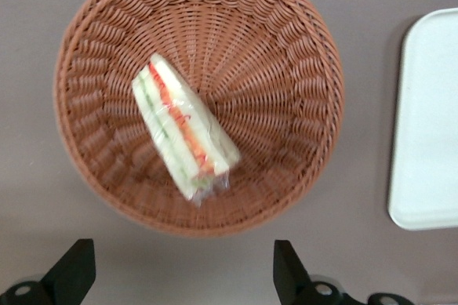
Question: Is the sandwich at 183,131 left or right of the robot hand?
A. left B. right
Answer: A

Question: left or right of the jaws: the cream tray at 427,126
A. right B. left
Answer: A

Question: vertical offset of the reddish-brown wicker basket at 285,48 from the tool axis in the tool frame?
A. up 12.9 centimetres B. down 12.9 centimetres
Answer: A

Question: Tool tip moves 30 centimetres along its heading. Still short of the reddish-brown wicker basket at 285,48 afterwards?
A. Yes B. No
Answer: B

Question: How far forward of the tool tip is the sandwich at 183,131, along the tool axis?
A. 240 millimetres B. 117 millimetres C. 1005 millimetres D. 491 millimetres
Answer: B

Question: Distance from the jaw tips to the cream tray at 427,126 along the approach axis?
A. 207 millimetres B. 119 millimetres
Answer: A

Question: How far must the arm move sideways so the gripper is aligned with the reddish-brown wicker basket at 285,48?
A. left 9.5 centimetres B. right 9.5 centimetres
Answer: B

